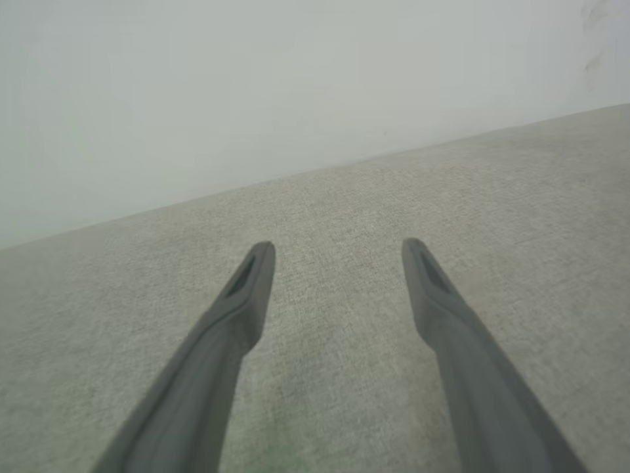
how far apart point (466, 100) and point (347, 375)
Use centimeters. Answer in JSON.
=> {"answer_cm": 53.8}
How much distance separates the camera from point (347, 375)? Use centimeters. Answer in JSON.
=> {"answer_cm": 12.7}
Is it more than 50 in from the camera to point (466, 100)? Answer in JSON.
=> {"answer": false}
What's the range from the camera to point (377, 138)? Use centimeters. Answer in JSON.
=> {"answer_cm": 51.0}
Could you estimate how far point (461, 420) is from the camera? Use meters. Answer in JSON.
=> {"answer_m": 0.062}
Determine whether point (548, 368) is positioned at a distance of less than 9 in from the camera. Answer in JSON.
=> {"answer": true}
